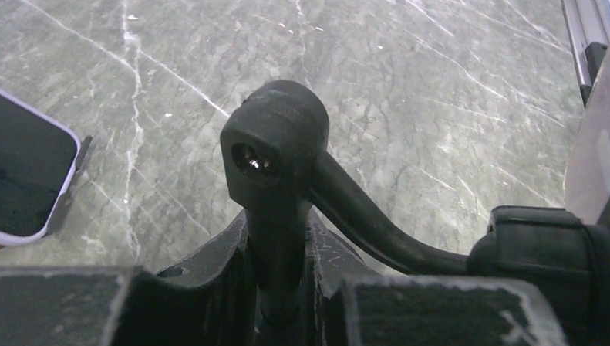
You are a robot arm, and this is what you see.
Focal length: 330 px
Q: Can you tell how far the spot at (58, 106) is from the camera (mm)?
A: 250 mm
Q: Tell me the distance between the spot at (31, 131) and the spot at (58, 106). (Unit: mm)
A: 77 mm
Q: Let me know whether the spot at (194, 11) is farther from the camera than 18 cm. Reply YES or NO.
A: YES
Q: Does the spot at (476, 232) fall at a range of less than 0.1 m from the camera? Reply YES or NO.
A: NO
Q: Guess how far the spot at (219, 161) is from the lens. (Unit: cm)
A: 24.1 cm
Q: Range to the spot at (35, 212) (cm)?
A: 17.7 cm
